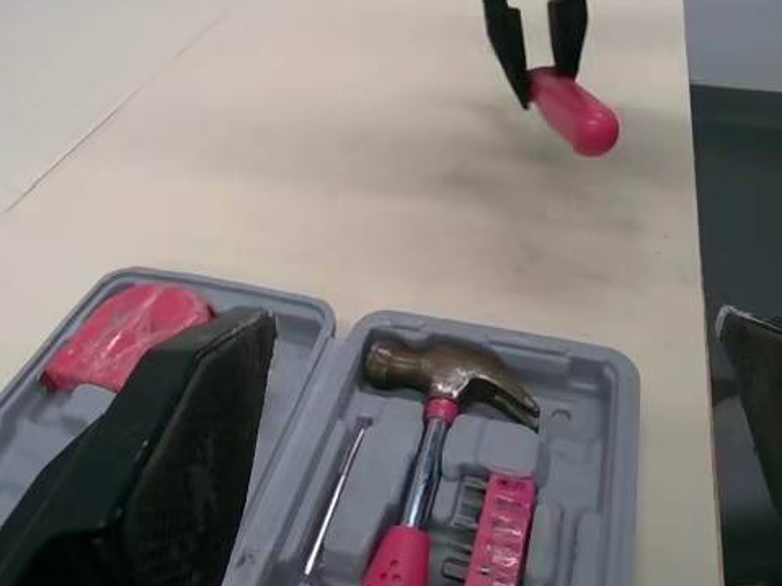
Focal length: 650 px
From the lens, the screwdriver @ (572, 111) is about 30.8 cm away.
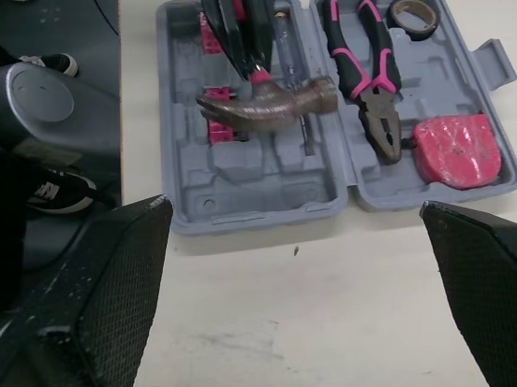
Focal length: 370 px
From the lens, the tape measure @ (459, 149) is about 25.6 cm away.
